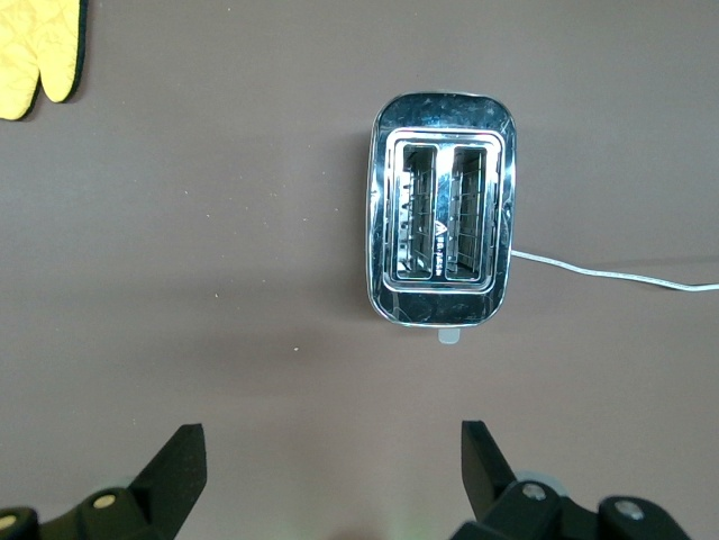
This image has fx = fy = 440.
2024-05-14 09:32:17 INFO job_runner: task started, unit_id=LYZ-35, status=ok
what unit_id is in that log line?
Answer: LYZ-35
What is the direct line distance between the toaster at (439, 224) and point (434, 466)?
Answer: 42.0 cm
What is the depth value of the toaster at (439, 224)?
Answer: 46.7 cm
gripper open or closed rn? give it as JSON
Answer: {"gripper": "open"}
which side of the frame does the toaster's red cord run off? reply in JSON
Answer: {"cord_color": "white", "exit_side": "right", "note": "the cord is white, not red"}
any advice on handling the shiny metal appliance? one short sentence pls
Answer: Make sure it's unplugged and cool, then grip it by the outer sides and keep out of the slots.
